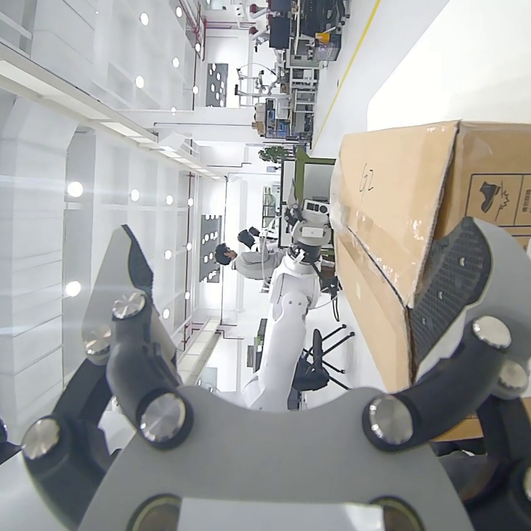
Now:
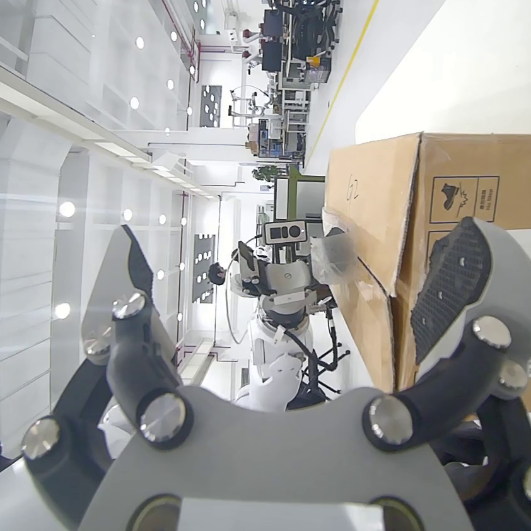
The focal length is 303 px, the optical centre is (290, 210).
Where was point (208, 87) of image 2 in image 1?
[214, 65]
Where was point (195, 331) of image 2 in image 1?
[202, 309]
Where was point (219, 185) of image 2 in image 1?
[226, 166]
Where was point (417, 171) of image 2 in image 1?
[452, 166]
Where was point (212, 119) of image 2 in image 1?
[219, 98]
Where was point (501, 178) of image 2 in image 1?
out of view
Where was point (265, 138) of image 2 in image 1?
[272, 118]
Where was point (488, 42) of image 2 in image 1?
[525, 17]
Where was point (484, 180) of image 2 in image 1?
[530, 178]
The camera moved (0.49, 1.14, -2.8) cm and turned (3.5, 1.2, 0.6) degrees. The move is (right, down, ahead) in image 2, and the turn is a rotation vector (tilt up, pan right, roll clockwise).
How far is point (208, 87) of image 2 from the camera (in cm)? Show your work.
Match in image 1: (214, 65)
Lens distortion: small
Corrected for the turn = (214, 65) rotated by (-3.5, -1.2, -0.6) degrees = (208, 87)
Parallax in x = 208 - 208 = 0 px, too small to triangulate
Depth ≈ 703.1 cm
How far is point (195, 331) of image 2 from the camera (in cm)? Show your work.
Match in image 1: (202, 309)
Lens distortion: small
Corrected for the turn = (202, 309) rotated by (-3.5, -1.2, -0.6) degrees = (194, 332)
Parallax in x = 194 - 195 = -1 px, too small to triangulate
Depth ≈ 669.1 cm
